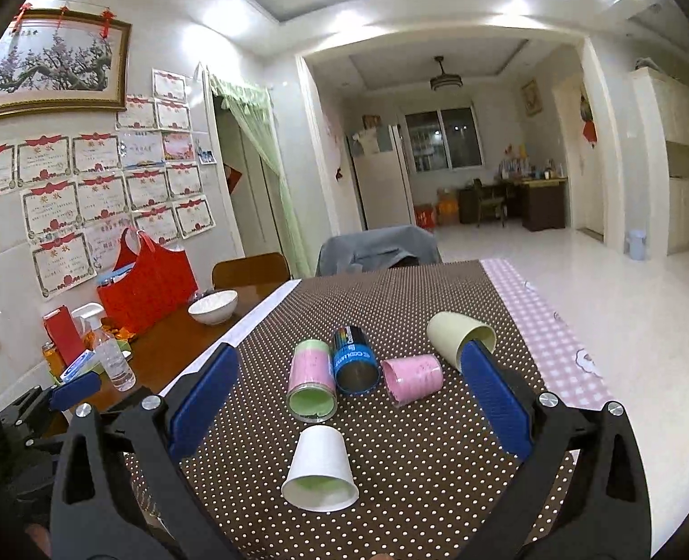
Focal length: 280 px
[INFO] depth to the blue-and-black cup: 38 cm
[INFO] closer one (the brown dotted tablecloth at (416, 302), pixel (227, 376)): pixel (227, 376)
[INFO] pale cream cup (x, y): (454, 340)
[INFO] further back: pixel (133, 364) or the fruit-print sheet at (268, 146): not visible
